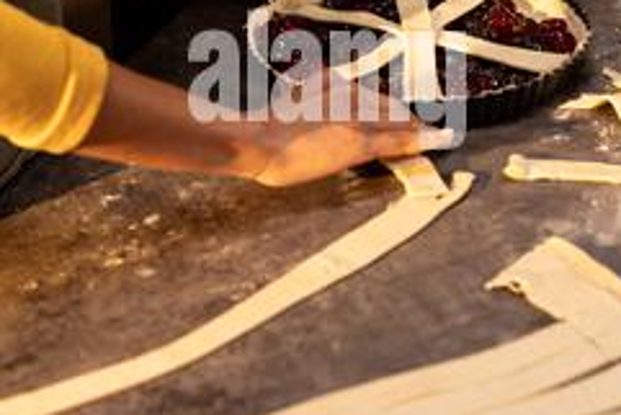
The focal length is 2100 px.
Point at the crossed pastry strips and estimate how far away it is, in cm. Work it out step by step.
Location: (431, 27)
Edges: (251, 21), (586, 29)
Span in pixels = sqrt((586 - 251)**2 + (29 - 21)**2) = 335 px
Physical span ~ 26.0 cm
Depth = focal length * physical span / span in pixels = 2100 * 26.0 / 335 = 163.0 cm
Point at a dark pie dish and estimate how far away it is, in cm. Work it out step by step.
Location: (485, 21)
Edges: (253, 14), (586, 52)
Span in pixels = sqrt((586 - 253)**2 + (52 - 14)**2) = 335 px
Physical span ~ 26.1 cm
Depth = focal length * physical span / span in pixels = 2100 * 26.1 / 335 = 163.6 cm
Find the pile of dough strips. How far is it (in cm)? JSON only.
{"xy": [555, 372], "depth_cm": 130.1}
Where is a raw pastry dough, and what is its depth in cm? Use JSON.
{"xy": [215, 328], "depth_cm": 134.5}
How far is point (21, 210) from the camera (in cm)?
149.0
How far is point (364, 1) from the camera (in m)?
1.696
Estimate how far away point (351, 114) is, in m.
1.501
